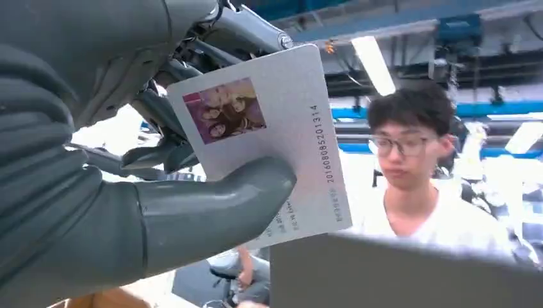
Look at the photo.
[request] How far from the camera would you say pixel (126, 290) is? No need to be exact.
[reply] 29 centimetres.
